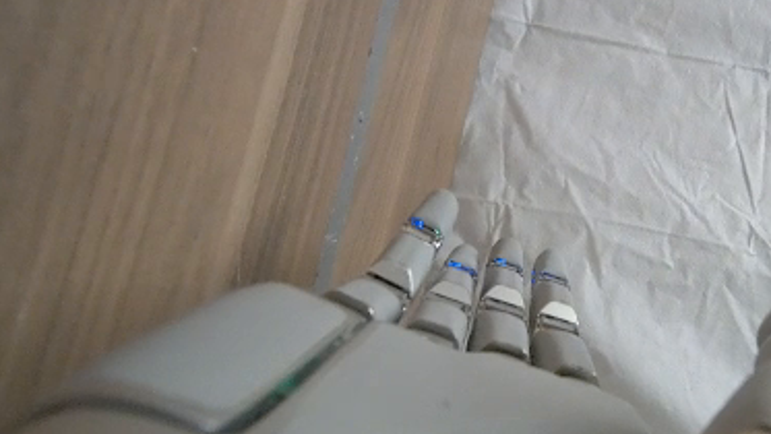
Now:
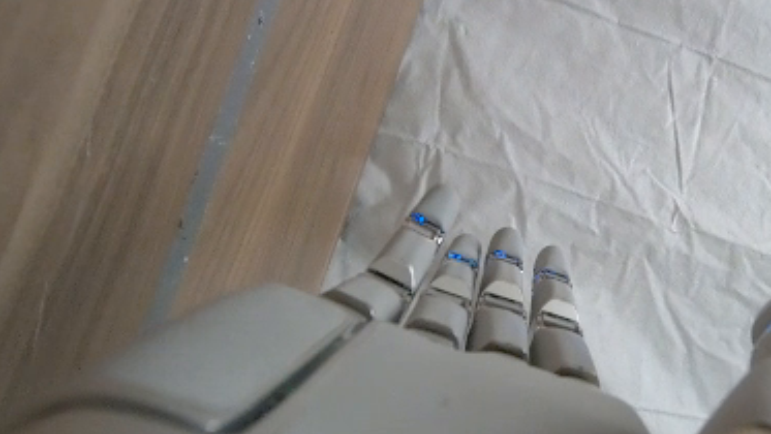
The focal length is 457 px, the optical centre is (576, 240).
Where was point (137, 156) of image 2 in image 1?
[274, 270]
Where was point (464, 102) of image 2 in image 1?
[526, 155]
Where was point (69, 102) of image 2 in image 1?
[225, 235]
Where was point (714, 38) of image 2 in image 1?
[767, 52]
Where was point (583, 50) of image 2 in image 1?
[636, 86]
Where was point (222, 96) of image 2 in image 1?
[334, 197]
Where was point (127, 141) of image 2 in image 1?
[266, 259]
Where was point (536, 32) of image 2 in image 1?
[588, 76]
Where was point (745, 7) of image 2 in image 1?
out of view
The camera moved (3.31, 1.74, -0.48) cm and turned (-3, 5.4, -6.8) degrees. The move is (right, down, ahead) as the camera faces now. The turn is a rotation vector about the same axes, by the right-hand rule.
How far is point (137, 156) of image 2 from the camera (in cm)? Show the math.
Same point in image 1: (274, 270)
Lens distortion: small
With the camera's turn undone = (274, 270) rotated by (3, -5.4, 6.8) degrees = (208, 206)
Disparity in x = 208 - 137 = 71 px
Pixels from centre = 208 - 576 = -368 px
Depth = (focal length * move right - pixels from centre * move ahead) / disparity = (457 * 3.31 - (-368) * (-0.48)) / 71 = (1512.67 - 176.64) / 71 = 1336.03 / 71 = 18.8 cm
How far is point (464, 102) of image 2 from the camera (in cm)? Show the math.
Same point in image 1: (526, 155)
Lens distortion: small, but non-square pixels can throw off triangulation
Depth: about 50.3 cm
